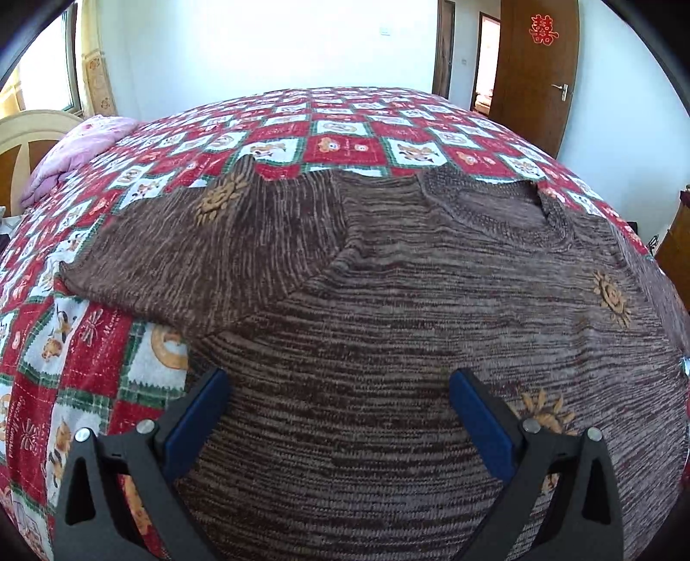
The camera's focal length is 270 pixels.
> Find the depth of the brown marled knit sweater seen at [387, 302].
Roughly 5 in.
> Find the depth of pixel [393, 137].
Roughly 12 in.
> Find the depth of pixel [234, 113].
Roughly 20 in.
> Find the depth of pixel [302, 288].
Roughly 5 in.
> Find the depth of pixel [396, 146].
Roughly 11 in.
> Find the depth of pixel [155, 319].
Roughly 5 in.
